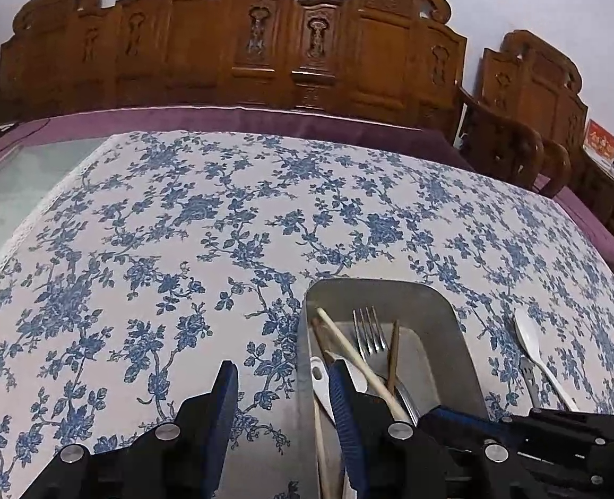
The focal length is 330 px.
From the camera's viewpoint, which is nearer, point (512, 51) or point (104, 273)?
point (104, 273)

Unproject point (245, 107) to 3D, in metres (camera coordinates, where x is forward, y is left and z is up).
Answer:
(1.094, 0.211, 0.521)

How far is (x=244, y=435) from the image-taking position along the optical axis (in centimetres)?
19.3

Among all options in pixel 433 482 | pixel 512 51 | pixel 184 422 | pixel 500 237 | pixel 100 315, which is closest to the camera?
pixel 433 482

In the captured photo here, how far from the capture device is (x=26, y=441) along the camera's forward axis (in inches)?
5.57

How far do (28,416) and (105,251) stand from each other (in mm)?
193

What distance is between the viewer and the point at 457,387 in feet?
0.705

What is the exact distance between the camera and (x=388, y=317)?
0.914ft

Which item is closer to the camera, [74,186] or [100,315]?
[100,315]

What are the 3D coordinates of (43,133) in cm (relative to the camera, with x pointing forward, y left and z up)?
(87.0, 96.2, 47.6)

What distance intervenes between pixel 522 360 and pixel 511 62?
55.40 inches

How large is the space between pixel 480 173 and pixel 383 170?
0.622m

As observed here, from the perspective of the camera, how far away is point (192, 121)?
0.934 m

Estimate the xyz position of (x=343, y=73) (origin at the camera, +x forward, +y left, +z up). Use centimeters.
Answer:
(110.0, -14.5, 66.6)

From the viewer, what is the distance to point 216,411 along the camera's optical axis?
86 mm

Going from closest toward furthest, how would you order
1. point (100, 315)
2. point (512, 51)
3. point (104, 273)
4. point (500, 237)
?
1. point (100, 315)
2. point (104, 273)
3. point (500, 237)
4. point (512, 51)

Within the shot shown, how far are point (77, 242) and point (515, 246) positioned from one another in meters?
0.613

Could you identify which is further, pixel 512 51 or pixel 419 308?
pixel 512 51

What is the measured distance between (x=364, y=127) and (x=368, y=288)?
93.8 centimetres

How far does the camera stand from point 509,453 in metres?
0.061

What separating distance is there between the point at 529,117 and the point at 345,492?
1.619m

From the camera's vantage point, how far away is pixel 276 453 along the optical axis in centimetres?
18.7

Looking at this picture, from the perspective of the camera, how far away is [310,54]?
1.064m
